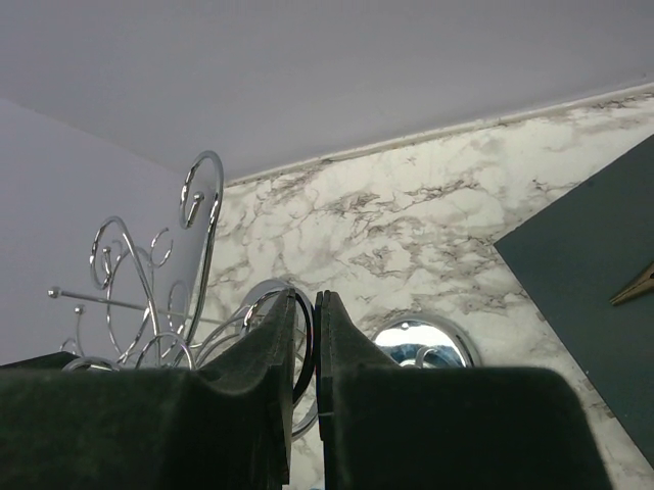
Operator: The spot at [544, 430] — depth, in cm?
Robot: 3.0
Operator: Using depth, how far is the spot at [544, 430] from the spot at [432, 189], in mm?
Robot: 513
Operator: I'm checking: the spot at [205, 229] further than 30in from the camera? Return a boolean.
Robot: true
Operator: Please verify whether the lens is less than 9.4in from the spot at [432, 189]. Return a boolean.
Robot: false
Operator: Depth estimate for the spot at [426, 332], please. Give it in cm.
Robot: 45.1
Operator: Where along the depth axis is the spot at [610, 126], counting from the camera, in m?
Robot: 0.404
